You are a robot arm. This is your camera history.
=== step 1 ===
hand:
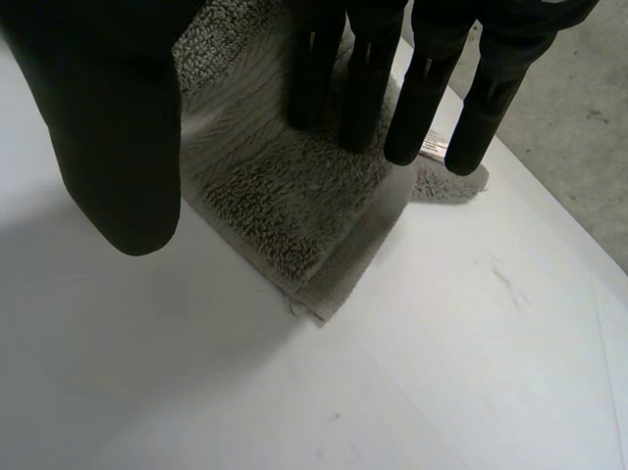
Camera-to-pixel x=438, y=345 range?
18.5 centimetres.

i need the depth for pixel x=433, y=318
19.6 centimetres.

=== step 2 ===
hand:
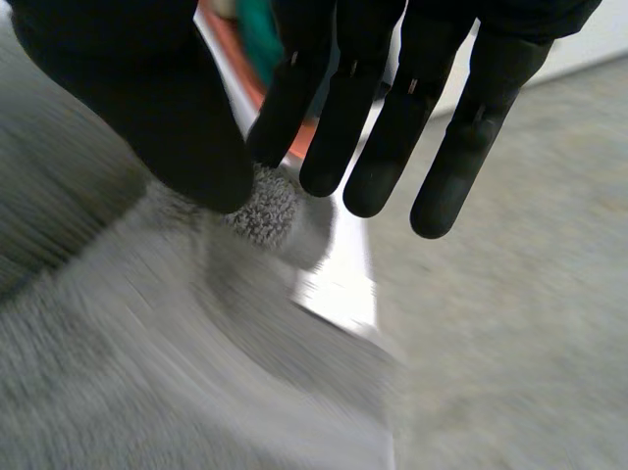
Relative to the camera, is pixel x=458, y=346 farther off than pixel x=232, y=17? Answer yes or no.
Yes.

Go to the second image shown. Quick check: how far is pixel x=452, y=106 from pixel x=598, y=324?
50.6 centimetres.

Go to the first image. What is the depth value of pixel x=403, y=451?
13.8 centimetres.

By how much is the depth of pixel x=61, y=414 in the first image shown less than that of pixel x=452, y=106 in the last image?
74.3 centimetres.

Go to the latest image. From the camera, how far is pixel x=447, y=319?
62.7 centimetres.

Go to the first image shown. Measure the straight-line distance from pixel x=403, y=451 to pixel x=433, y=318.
7.4 centimetres.

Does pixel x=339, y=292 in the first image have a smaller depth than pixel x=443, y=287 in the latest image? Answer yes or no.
Yes.

